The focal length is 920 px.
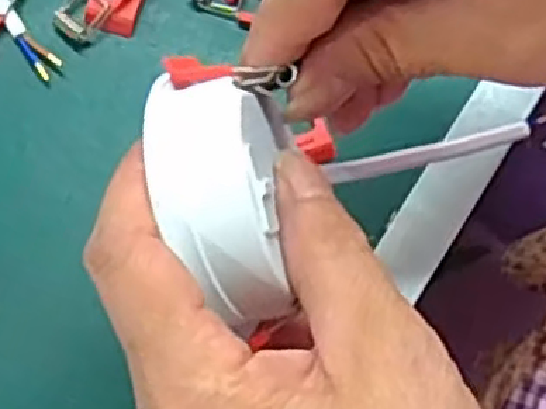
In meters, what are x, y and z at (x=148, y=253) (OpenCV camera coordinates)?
(-0.027, 0.011, 0.199)

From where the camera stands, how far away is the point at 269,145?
0.234 meters

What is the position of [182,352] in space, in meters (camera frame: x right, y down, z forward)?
(-0.019, 0.031, 0.191)

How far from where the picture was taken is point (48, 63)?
1.043ft

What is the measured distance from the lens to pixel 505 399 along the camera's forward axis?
1.133ft

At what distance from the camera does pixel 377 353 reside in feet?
0.658

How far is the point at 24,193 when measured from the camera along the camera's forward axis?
0.307 m

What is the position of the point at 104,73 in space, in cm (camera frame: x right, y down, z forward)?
(-6.0, -4.7, 32.3)

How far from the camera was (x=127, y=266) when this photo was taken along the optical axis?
198 millimetres

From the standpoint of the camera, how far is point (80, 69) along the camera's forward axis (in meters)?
0.321

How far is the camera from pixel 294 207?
0.740ft

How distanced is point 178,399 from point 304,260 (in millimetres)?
48

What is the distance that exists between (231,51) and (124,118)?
4.5 cm

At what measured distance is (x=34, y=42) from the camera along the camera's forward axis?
0.319m

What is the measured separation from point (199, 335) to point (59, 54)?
0.162 meters

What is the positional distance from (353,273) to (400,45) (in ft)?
0.180
